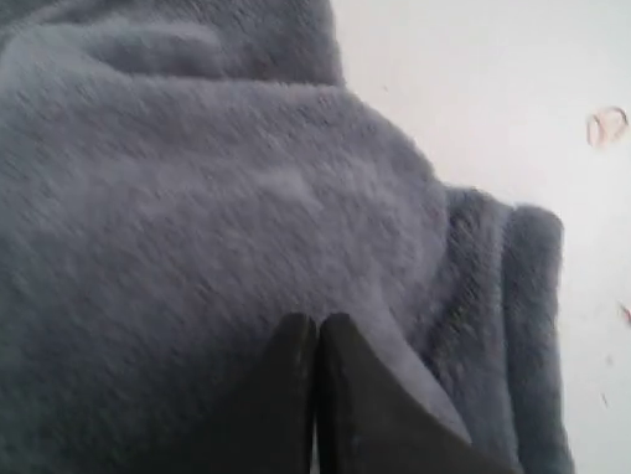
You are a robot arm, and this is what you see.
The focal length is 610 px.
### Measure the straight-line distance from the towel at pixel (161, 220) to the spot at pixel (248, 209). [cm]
2.1 cm

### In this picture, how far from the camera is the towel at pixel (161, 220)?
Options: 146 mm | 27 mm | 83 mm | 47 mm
146 mm

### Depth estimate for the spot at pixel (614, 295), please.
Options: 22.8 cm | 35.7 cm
22.8 cm

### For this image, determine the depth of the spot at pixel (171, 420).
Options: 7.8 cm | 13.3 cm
13.3 cm

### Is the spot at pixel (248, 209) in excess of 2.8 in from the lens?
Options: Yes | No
Yes

